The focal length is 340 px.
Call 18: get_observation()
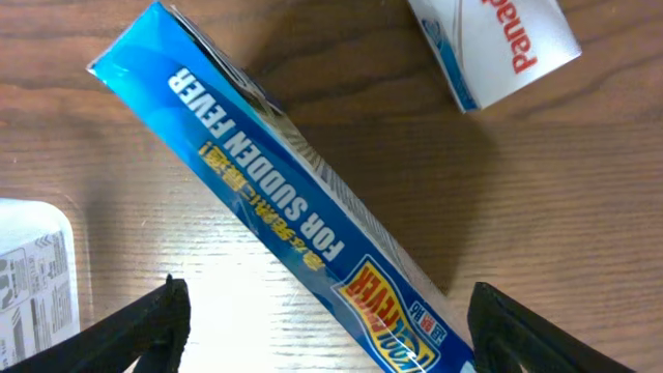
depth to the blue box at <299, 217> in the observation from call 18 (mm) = 81
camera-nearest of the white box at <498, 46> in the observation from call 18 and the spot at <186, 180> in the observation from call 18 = white box at <498, 46> in the observation from call 18
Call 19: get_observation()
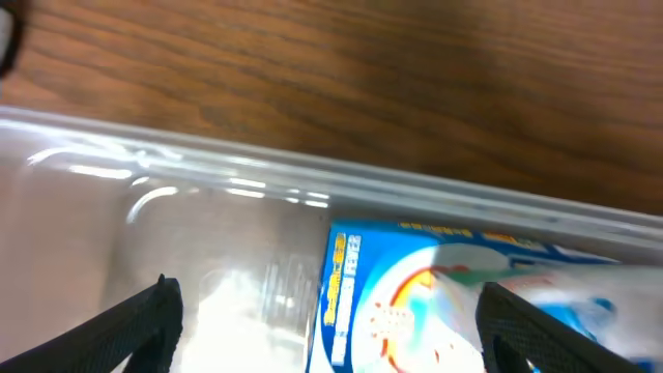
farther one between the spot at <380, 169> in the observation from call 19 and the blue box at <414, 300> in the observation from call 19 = spot at <380, 169> in the observation from call 19
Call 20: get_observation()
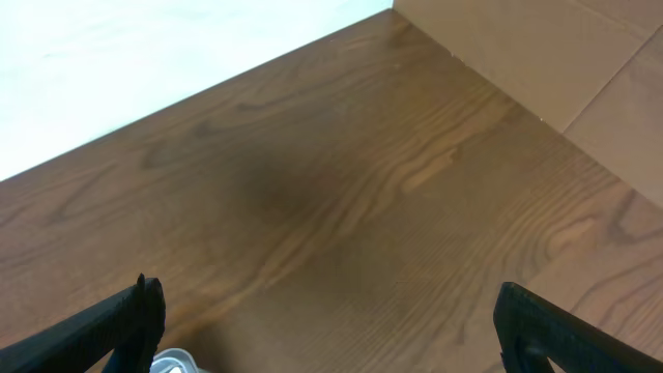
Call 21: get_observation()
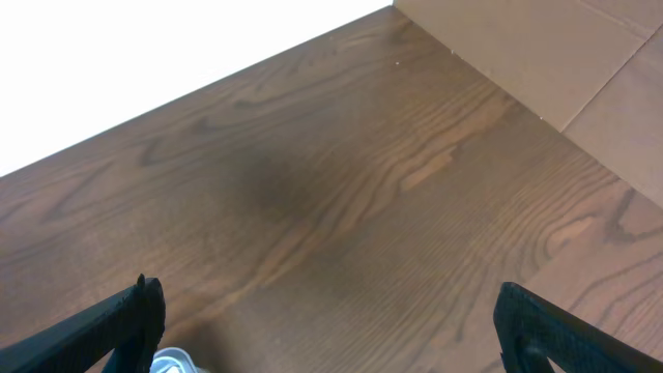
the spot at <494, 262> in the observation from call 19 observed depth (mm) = 168
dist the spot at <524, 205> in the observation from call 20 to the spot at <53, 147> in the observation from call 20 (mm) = 671
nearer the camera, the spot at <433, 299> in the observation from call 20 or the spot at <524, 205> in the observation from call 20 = spot at <433, 299> in the observation from call 20
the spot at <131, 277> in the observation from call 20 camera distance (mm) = 412
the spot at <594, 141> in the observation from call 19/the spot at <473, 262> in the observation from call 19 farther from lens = spot at <594, 141> in the observation from call 19
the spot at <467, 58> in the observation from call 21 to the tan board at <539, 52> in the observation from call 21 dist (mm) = 133
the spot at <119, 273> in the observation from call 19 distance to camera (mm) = 188
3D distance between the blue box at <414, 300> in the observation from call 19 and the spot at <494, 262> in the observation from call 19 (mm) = 45
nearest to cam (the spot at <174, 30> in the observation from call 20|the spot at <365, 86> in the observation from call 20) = spot at <174, 30> in the observation from call 20
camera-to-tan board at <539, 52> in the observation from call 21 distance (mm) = 504
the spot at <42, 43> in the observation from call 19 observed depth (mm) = 195
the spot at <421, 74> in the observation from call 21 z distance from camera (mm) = 600
